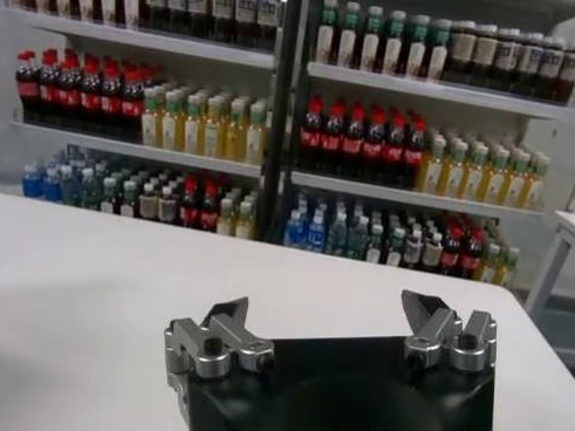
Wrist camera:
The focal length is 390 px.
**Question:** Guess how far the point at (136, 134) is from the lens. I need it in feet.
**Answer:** 4.7 ft.

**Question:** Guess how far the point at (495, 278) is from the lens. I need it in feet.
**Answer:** 4.5 ft.

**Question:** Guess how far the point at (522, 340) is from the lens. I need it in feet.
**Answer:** 1.6 ft.

